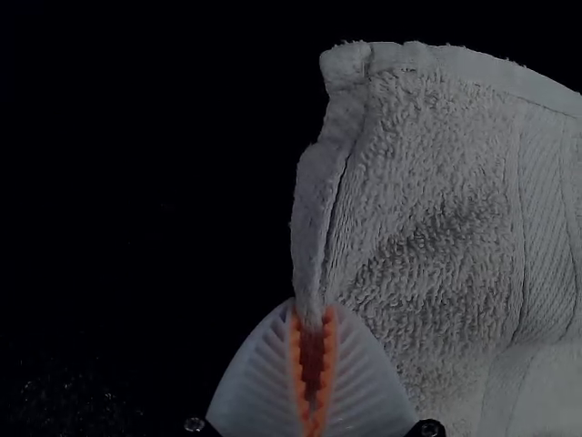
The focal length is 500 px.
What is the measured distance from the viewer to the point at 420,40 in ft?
0.770

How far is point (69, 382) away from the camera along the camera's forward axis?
164 millimetres
